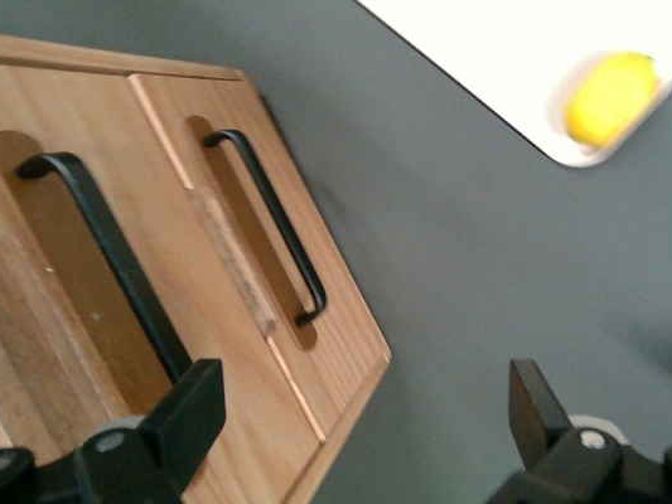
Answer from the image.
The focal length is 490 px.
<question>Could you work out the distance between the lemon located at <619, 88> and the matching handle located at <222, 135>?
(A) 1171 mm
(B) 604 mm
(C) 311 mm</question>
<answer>(C) 311 mm</answer>
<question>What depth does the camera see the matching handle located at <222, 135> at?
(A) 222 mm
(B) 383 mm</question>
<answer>(B) 383 mm</answer>
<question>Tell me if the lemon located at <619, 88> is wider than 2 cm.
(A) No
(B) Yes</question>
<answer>(B) Yes</answer>
